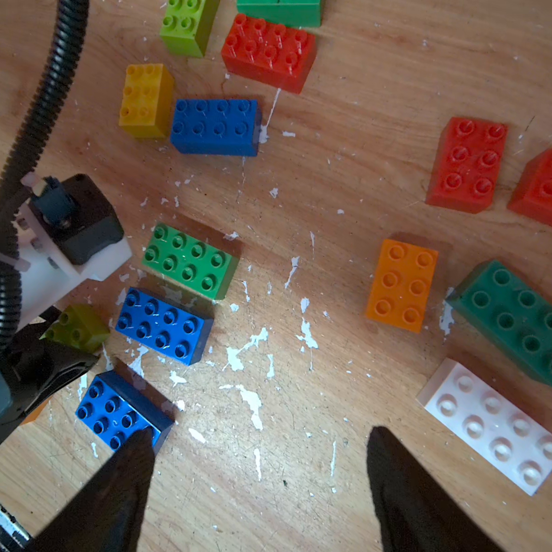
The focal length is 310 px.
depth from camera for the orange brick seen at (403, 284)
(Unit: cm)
About 18.8 cm from the camera.
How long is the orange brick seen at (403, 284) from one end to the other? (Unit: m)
That's around 0.048 m.
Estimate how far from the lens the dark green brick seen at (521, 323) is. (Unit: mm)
I'd estimate 172 mm.
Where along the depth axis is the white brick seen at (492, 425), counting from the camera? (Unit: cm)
Roughly 17.0 cm.
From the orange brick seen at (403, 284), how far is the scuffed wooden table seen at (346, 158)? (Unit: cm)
~9.4 cm
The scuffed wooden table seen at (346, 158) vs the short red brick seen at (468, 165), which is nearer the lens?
The short red brick, by the look of it.
